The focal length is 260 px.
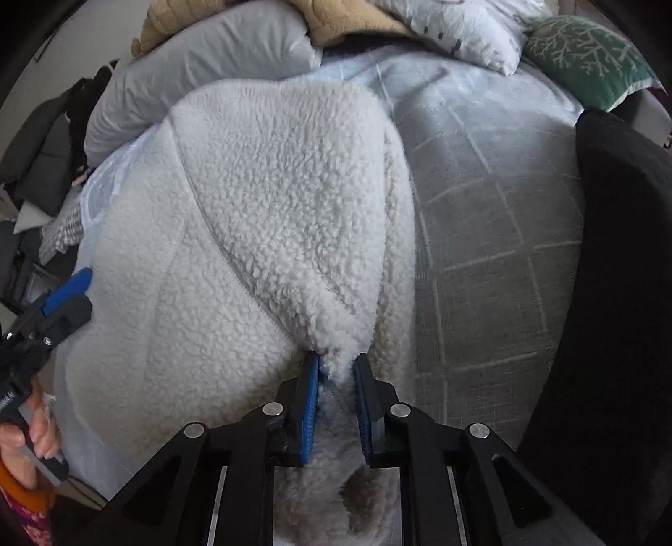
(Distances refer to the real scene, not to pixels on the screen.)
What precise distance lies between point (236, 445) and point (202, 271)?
0.09 metres

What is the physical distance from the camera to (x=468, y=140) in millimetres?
188

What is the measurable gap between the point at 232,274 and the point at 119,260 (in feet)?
0.32

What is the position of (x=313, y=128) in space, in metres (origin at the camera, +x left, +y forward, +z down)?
(0.015, 0.145, -0.109)

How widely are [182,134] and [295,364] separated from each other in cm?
21.7

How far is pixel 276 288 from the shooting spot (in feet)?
0.40

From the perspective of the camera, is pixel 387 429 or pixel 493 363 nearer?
pixel 387 429

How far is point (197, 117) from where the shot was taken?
169 mm

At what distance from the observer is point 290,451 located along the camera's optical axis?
0.07 meters

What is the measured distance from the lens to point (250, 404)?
0.361 ft

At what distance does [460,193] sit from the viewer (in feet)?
0.59

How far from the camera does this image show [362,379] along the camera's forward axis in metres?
0.10

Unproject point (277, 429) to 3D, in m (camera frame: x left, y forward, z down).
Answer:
(0.020, 0.076, 0.045)

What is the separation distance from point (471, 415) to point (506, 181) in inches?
6.89

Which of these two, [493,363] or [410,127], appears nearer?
[493,363]

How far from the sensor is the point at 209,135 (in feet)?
0.52

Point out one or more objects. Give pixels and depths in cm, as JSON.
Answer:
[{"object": "bed", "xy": [495, 218], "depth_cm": 15.8}]

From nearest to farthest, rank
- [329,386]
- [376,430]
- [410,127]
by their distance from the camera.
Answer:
[376,430]
[329,386]
[410,127]
